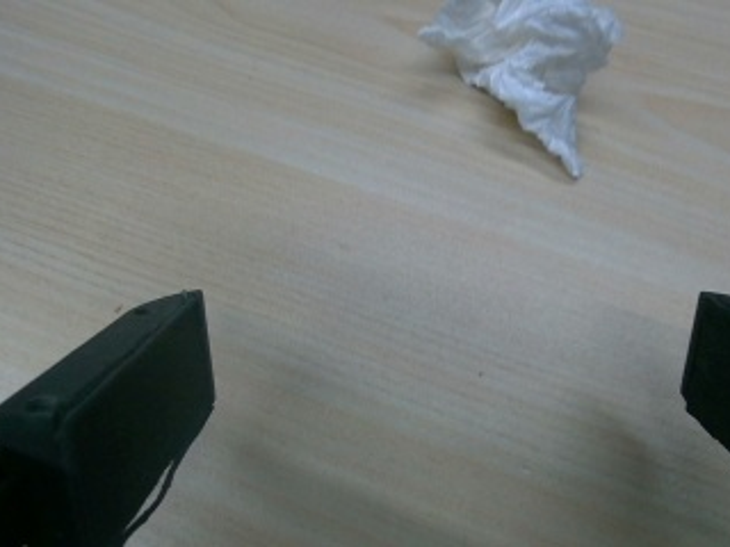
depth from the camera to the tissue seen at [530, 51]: 13 cm
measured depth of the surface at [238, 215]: 13 cm
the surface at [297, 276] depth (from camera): 12 cm
